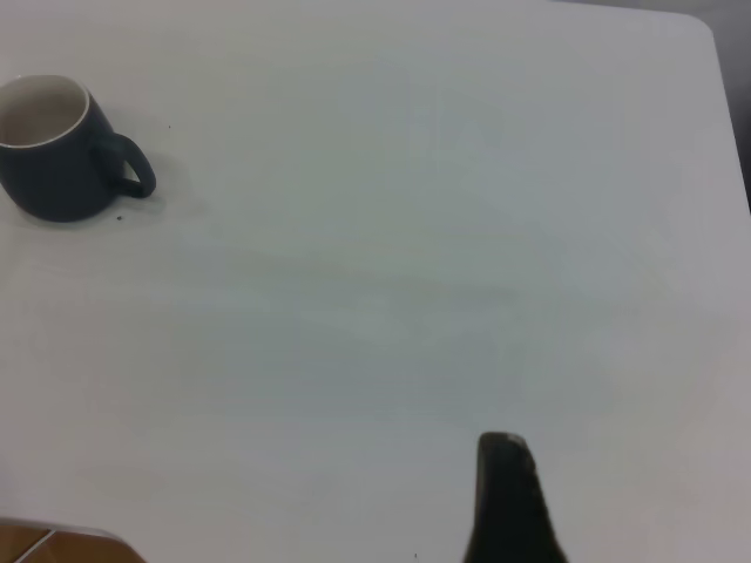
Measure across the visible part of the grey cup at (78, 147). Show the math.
True span: about 10.2 cm
Endpoints: (78, 83), (78, 219)
Span in pixels = 219 - 83 = 136 px
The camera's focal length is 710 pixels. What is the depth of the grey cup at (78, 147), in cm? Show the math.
Distance = focal length * true span / span in pixels = 710 * 10.2 / 136 = 53.2 cm
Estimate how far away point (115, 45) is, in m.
0.658
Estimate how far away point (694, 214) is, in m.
0.566
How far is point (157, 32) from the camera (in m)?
0.667
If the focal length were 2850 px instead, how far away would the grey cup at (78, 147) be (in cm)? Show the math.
Distance = focal length * true span / span in pixels = 2850 * 10.2 / 136 = 213.7 cm
